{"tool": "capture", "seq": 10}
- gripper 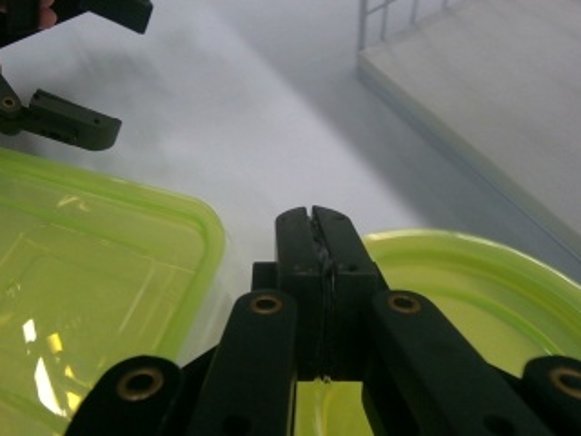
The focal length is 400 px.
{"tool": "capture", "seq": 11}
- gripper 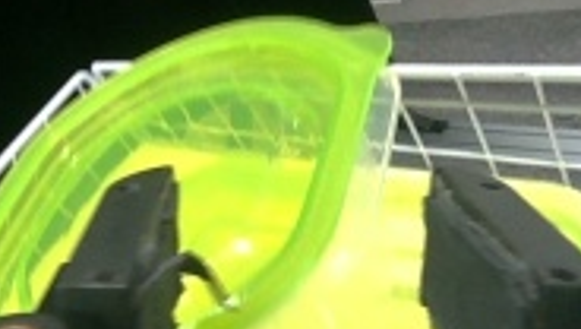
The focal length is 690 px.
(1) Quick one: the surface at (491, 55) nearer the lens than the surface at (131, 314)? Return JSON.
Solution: {"estimate": false}
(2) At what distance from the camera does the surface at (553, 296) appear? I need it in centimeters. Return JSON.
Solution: {"estimate_cm": 7.4}
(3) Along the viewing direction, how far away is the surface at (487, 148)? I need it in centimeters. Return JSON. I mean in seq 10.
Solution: {"estimate_cm": 19.5}
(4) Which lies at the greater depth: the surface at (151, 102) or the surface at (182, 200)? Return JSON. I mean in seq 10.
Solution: {"estimate": "surface at (151, 102)"}
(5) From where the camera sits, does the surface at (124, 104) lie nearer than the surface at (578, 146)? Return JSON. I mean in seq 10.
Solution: {"estimate": false}
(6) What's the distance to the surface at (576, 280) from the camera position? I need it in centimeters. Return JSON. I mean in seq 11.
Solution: {"estimate_cm": 7.5}
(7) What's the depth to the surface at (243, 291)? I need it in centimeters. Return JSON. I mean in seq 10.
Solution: {"estimate_cm": 18.6}
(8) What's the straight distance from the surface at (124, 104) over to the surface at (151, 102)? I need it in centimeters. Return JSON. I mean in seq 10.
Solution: {"estimate_cm": 2.0}
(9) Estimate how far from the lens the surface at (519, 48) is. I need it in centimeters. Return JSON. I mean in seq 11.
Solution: {"estimate_cm": 164.2}
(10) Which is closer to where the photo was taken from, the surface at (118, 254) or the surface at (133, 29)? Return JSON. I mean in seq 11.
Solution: {"estimate": "surface at (118, 254)"}
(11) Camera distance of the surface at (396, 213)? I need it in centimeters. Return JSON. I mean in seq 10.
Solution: {"estimate_cm": 19.9}
